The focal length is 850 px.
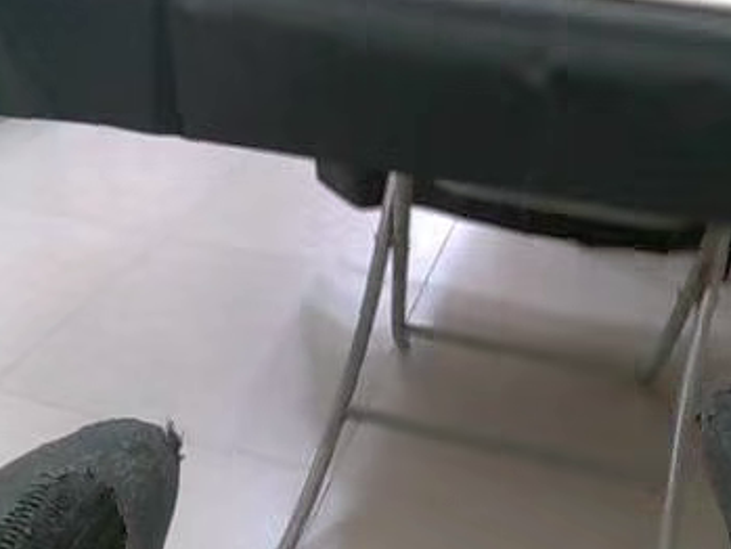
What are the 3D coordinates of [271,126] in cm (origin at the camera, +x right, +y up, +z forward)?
(-6.1, 9.3, 55.3)

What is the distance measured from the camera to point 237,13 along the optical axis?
52.8 cm

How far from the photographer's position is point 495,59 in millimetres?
495

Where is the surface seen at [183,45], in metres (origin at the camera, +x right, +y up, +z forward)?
(-0.114, 0.142, 0.544)

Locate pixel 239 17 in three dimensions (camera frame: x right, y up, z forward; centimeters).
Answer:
(-7.6, 15.4, 52.8)

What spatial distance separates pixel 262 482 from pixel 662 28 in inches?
30.60

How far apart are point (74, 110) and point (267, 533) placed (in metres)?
0.59

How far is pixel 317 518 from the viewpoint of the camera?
101.1 centimetres

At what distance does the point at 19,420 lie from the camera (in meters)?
1.14

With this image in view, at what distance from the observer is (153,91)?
1.851 feet

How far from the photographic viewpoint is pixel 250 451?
1.12 m

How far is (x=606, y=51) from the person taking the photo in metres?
0.48

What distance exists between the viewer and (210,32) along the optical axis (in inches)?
21.10

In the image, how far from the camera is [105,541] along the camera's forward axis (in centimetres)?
7.8
